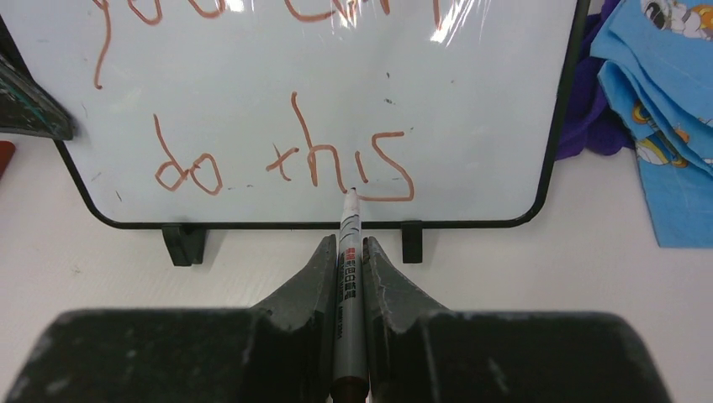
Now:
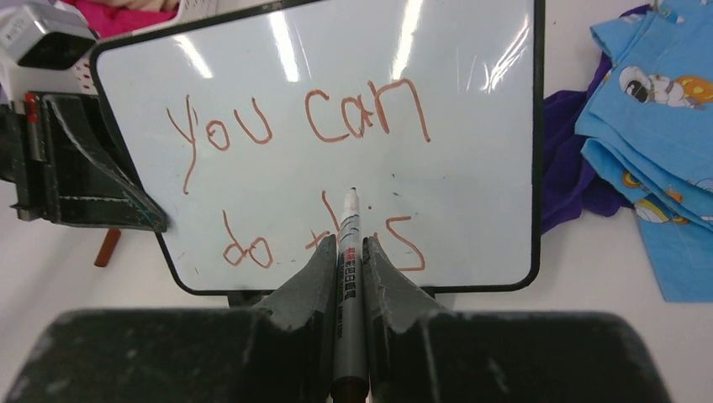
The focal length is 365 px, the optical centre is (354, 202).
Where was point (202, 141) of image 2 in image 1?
[119, 7]
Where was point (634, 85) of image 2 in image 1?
[653, 8]
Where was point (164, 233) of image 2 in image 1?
[68, 142]
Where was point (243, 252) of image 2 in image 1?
[183, 173]
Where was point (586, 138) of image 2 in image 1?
[604, 60]
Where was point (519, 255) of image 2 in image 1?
[524, 187]
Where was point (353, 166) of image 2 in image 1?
[336, 60]
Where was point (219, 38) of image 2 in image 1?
out of view
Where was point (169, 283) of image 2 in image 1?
[84, 214]
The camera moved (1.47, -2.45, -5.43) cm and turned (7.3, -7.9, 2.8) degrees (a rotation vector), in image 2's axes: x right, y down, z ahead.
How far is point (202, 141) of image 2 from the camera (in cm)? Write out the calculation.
Match in image 1: (119, 7)
Lens distortion: small
With the camera's turn undone = (119, 7) rotated by (-7.3, 7.9, -2.8) degrees = (188, 84)
Parallax in y = 84 - 141 = -57 px
Pixels from centre = 84 - 202 = -118 px
Depth = (focal length × move down - pixels from centre × move ahead) / parallax = (365 × (-2.45) - (-118) × (-5.43)) / (-57) = (-894.25 - 640.74) / (-57) = -1534.99 / (-57) = 26.9 cm
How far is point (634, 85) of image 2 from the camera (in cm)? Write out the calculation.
Match in image 1: (653, 8)
Lens distortion: small
With the camera's turn undone = (653, 8) rotated by (-7.3, 7.9, -2.8) degrees = (714, 27)
Parallax in x = 714 - 634 = 80 px
Pixels from centre = 714 - 354 = 360 px
Depth = (focal length × move right - pixels from centre × move ahead) / parallax = (365 × 1.47 - 360 × (-5.43)) / 80 = (536.55 - (-1954.8)) / 80 = 2491.35 / 80 = 31.1 cm
